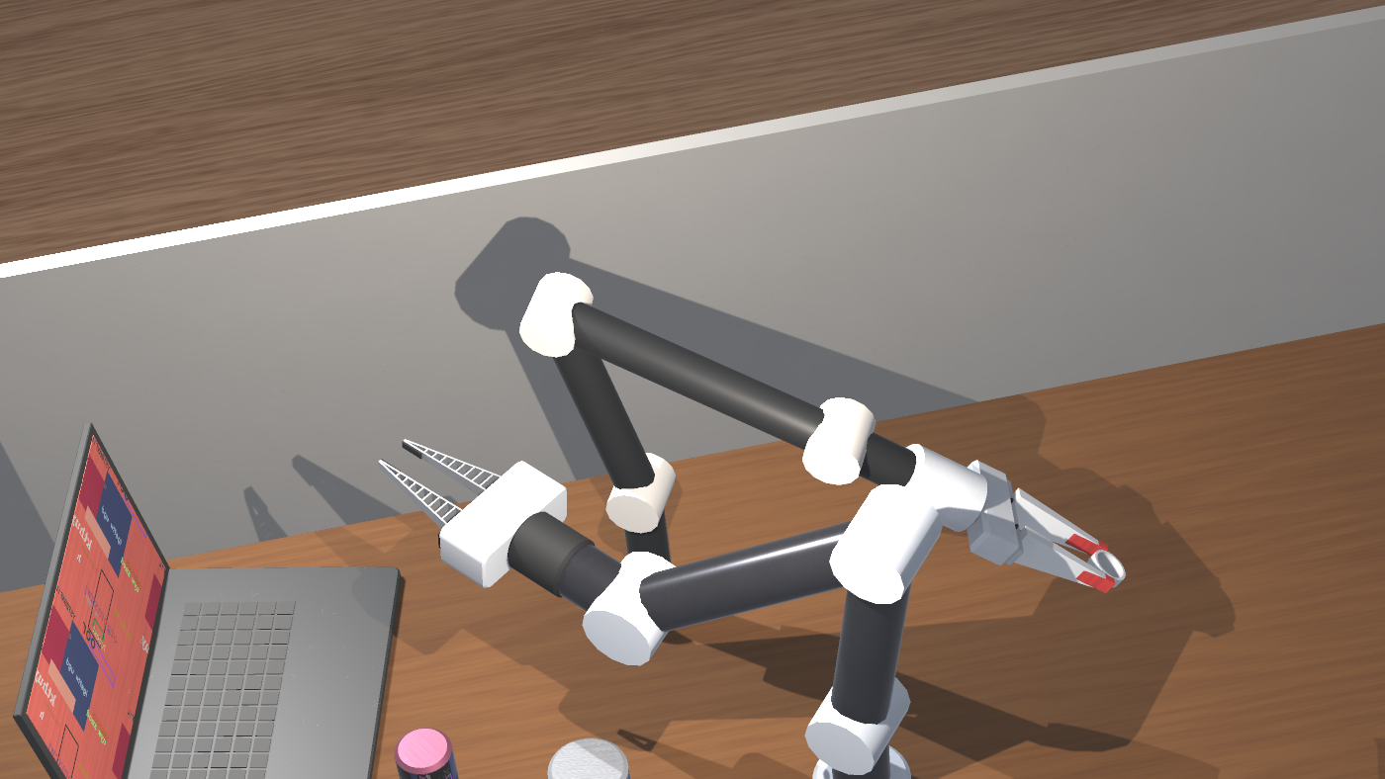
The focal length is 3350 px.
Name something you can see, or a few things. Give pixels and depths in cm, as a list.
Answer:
- laptop [197,654]: 330.0 cm

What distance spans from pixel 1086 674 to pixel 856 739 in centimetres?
31.8

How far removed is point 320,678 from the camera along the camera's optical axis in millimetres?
3269

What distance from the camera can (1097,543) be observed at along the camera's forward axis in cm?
308.5

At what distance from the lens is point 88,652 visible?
3152 millimetres

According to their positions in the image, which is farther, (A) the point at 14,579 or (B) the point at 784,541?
(A) the point at 14,579

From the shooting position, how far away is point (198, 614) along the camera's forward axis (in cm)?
333.6

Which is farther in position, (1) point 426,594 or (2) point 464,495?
(2) point 464,495

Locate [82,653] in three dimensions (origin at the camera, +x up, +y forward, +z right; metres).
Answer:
(-0.248, 3.138, -0.572)

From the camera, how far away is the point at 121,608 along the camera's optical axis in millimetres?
3244

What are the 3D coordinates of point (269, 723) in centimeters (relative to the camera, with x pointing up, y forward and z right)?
(-32.2, 323.4, -40.8)

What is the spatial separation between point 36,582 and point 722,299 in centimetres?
80.1

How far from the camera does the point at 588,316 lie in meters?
3.01

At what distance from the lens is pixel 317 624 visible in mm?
3317

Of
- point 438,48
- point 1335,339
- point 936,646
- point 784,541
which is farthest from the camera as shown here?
point 438,48

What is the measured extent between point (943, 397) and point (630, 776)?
2.266 feet

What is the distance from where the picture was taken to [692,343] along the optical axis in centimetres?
352.6

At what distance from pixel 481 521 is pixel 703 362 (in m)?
0.25
